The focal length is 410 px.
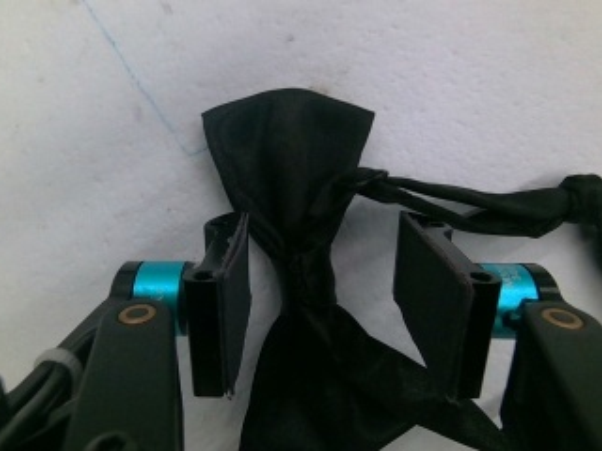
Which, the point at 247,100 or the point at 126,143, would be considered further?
the point at 126,143

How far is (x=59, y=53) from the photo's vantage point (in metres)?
0.12

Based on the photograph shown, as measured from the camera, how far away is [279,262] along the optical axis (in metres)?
0.09

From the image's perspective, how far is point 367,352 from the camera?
3.70 inches

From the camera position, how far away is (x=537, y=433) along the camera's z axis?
0.06 meters

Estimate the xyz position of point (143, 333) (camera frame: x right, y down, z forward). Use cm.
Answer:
(-2.4, 1.6, 6.0)

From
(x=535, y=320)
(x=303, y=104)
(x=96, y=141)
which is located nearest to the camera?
(x=535, y=320)

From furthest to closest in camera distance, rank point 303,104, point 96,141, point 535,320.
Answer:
1. point 96,141
2. point 303,104
3. point 535,320

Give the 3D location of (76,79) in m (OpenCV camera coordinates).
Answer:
(-0.067, -0.044, 0.119)

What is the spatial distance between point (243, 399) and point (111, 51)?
10.9cm

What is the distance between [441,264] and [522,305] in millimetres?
15

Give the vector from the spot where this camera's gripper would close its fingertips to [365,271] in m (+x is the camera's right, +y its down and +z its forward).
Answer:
(0.015, 0.006, 0.010)

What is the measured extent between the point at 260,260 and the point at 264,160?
0.082ft

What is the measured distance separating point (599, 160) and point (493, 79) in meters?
0.04

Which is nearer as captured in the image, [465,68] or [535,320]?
[535,320]

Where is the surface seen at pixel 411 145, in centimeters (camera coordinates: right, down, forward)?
(3.4, -2.5, 12.7)

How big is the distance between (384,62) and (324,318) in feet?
0.27

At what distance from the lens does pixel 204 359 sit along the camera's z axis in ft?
0.23

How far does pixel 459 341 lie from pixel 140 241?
0.294ft

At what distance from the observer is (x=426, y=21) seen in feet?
0.43

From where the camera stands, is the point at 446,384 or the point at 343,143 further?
the point at 343,143

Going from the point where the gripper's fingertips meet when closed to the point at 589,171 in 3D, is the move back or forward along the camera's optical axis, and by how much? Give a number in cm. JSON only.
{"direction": "forward", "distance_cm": 1.8}

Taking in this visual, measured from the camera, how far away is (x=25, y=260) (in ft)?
0.38

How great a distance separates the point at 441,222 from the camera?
10.1cm

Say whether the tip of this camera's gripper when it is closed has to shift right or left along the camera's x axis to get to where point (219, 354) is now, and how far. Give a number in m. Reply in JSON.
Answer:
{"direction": "left", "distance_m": 0.019}

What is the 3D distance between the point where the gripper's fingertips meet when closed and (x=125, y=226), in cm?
5.7

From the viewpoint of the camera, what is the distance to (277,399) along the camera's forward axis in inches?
3.60
